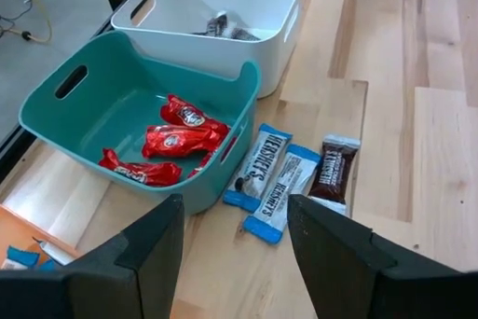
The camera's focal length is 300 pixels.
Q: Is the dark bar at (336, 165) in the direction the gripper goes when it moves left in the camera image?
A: No.
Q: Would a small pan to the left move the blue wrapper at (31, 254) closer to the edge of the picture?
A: No.
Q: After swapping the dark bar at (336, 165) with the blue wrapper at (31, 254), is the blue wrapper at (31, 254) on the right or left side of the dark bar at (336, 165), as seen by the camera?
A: Right.
